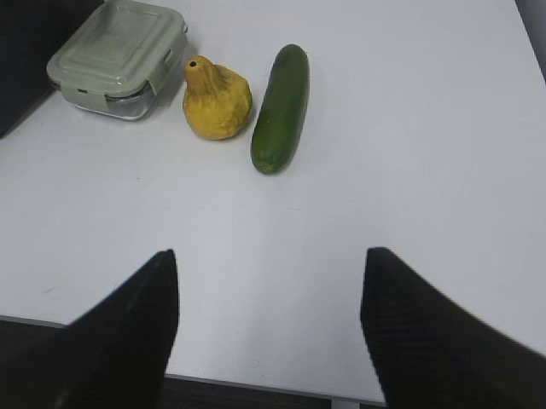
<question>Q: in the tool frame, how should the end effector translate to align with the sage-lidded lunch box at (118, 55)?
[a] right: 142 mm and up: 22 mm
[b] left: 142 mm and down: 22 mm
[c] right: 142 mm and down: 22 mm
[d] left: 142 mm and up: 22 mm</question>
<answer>d</answer>
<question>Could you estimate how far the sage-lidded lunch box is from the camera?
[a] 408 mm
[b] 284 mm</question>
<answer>a</answer>
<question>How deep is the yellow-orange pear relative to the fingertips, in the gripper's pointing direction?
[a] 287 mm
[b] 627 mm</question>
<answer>a</answer>
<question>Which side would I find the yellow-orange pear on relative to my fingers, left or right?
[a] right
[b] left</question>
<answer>b</answer>
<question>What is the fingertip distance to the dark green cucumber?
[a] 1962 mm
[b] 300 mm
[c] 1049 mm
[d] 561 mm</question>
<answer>b</answer>
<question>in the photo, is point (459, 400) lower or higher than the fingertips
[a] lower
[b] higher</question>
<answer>a</answer>
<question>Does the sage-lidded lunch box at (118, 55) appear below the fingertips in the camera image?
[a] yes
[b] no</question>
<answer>b</answer>
